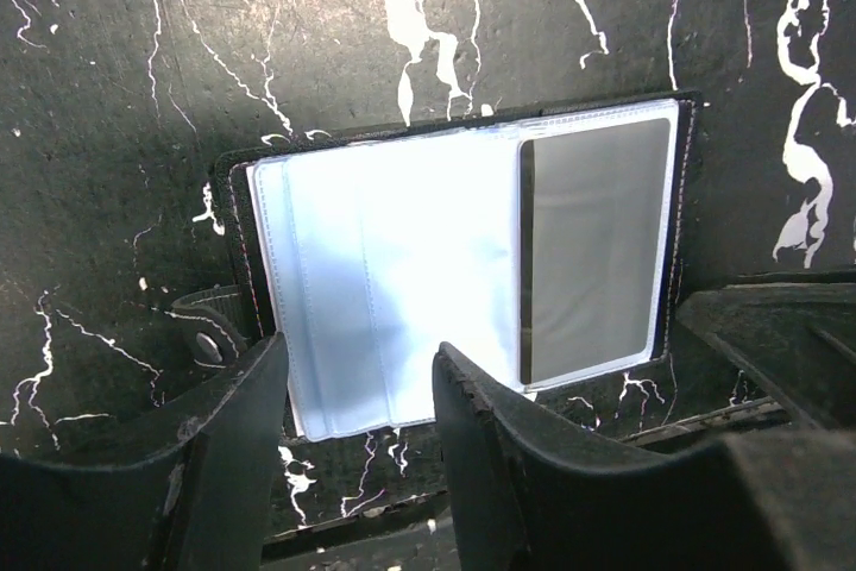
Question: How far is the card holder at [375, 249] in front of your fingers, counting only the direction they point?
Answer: about 0.029 metres

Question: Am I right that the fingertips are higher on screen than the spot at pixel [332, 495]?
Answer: yes

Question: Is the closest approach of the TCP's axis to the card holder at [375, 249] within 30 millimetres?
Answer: yes

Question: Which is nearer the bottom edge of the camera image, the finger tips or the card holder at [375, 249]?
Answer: the finger tips

